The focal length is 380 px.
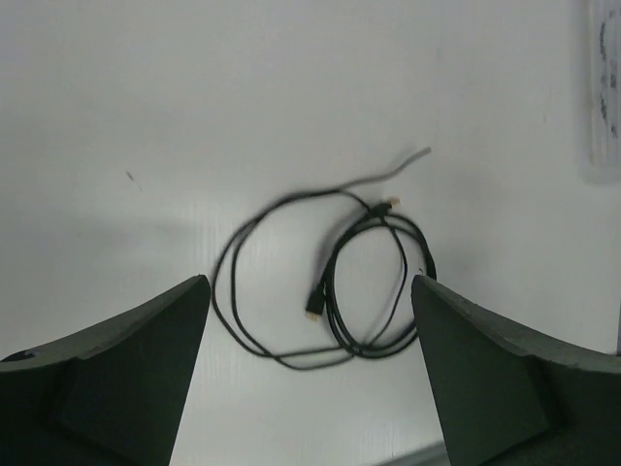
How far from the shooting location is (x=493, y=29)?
0.454 metres

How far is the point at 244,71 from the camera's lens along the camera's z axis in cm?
30.1

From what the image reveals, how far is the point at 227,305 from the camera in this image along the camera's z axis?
30.5 cm

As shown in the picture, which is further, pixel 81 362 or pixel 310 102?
pixel 310 102

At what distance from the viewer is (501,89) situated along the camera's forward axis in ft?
1.536

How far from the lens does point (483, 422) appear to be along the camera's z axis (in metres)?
0.089

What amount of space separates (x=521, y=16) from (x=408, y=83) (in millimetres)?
229

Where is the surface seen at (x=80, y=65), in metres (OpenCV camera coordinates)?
(-0.152, -0.113, 0.246)

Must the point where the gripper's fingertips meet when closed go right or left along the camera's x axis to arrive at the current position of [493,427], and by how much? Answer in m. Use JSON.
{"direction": "right", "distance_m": 0.042}

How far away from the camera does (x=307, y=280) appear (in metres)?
0.341

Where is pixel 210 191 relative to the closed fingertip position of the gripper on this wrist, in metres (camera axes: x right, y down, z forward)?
(-0.077, -0.054, 0.144)

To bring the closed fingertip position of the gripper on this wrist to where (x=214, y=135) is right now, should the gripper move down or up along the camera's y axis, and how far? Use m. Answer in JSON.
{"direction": "up", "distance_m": 0.097}

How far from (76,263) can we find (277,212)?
0.151 meters

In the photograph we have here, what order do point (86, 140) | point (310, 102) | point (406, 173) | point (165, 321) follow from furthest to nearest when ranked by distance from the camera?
point (406, 173), point (310, 102), point (86, 140), point (165, 321)

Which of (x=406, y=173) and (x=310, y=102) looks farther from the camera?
(x=406, y=173)

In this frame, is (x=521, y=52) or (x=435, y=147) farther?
(x=521, y=52)

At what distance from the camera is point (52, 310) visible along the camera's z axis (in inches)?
9.69

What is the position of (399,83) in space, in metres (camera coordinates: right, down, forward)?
(0.088, -0.158, 0.384)

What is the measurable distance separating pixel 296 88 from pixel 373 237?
0.155 meters

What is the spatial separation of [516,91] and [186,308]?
1.695 feet

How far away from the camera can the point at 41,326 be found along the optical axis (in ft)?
0.798

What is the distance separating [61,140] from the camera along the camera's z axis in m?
0.243

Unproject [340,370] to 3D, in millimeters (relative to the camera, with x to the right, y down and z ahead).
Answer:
(26, 126, 365)

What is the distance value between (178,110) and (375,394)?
1.055 feet

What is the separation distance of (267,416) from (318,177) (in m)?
0.214

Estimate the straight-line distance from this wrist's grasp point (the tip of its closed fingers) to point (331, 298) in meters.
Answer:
0.195

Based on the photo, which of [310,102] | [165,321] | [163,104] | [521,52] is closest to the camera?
[165,321]
